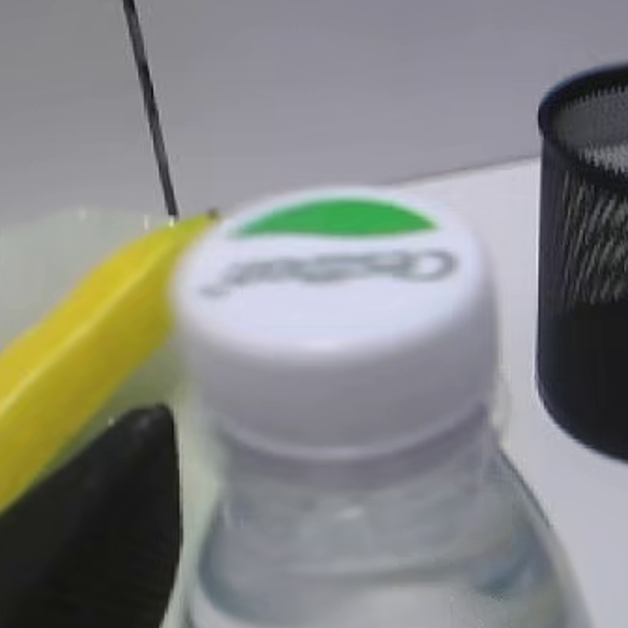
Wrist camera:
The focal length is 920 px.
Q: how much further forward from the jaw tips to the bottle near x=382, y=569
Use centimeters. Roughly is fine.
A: Approx. 11 cm.
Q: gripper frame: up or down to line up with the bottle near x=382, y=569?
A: Down.
